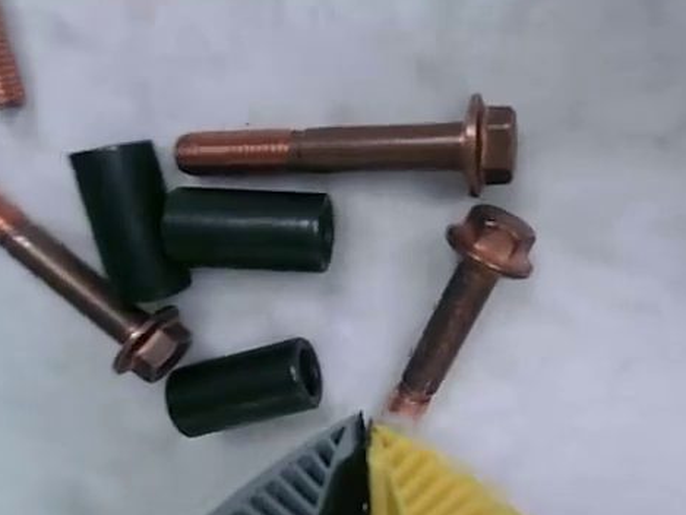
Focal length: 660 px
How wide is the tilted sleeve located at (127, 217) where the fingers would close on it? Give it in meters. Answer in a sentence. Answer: The width across the tilted sleeve located at (127, 217) works out to 0.015 meters.
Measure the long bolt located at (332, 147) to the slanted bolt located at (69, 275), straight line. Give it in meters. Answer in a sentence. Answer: The vector from the long bolt located at (332, 147) to the slanted bolt located at (69, 275) has a length of 0.068 meters.
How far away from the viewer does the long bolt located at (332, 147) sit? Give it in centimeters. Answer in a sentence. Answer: The camera sees the long bolt located at (332, 147) at a depth of 13.4 centimeters.
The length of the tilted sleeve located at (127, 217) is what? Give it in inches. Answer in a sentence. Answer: At full length, the tilted sleeve located at (127, 217) measures close to 1.3 inches.
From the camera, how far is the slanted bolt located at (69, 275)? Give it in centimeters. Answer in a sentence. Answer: The depth of the slanted bolt located at (69, 275) is 15.1 centimeters.
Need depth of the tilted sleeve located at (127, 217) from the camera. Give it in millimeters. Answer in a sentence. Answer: The tilted sleeve located at (127, 217) sits 139 millimeters from the camera.
